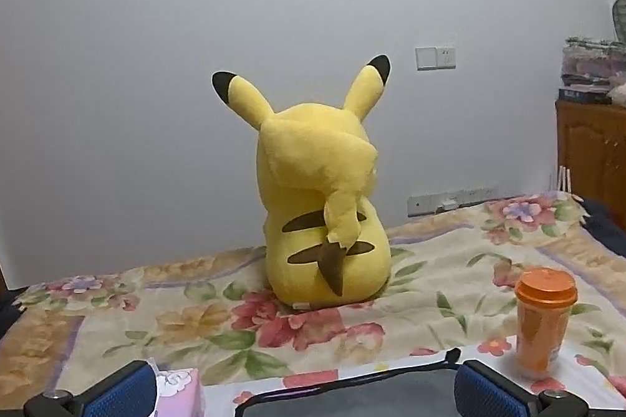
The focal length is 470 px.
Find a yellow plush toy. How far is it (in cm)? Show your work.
Location: (327, 240)
Edge pixels: (304, 103), (325, 305)
Span in the image = sqrt((325 - 304)**2 + (305 - 103)**2) = 203 px
Actual span ~ 35.8 cm
Distance from the camera = focal length * actual span / span in the image = 470 * 35.8 / 203 = 82.9 cm
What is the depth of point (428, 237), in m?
1.04
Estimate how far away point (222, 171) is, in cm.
173.1
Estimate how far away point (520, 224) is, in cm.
104.6
